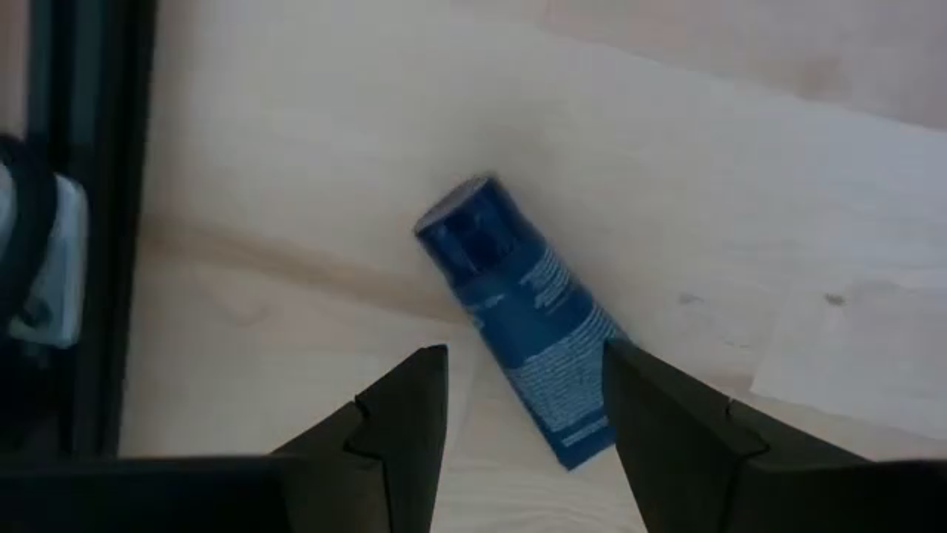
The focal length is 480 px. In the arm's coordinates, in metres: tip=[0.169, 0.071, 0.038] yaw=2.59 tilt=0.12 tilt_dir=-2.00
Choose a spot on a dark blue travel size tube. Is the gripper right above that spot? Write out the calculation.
Dark blue travel size tube: pixel (517, 320)
Going straight down, the gripper lands at: (515, 318)
Error right in the picture ~ 0.001 m
Error up in the picture ~ -0.001 m
Picture right, in the arm's axes = (cos(yaw), sin(yaw)) = (cos(2.59), sin(2.59)) = (-0.852, 0.524)
Picture up, in the arm's axes = (-sin(yaw), cos(yaw)) = (-0.524, -0.852)
Move = error right * picture right + error up * picture up = 0.001 * (-0.852, 0.524) + (-0.001) * (-0.524, -0.852) = (0.000, 0.001) m
New position = tip + move = (0.169, 0.071) + (0.000, 0.001) = (0.169, 0.072) m
Length of the move = sqrt(0.000**2 + 0.001**2) = 0.001 m
Lined up (within 0.02 m)? 0.001 < 0.02, so yes
